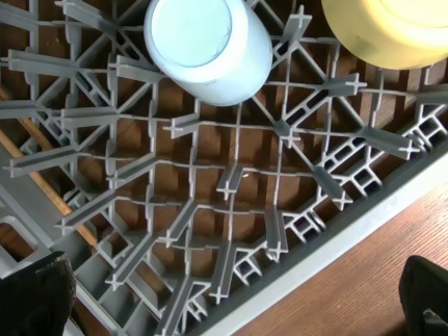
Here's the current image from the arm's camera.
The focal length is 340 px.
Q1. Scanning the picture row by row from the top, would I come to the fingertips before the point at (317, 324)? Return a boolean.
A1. true

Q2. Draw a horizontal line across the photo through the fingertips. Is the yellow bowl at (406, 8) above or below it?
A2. above

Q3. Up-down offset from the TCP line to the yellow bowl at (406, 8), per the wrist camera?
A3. 6.4 centimeters up

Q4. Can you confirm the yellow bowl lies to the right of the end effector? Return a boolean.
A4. true

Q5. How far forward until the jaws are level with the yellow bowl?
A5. 14.1 centimeters

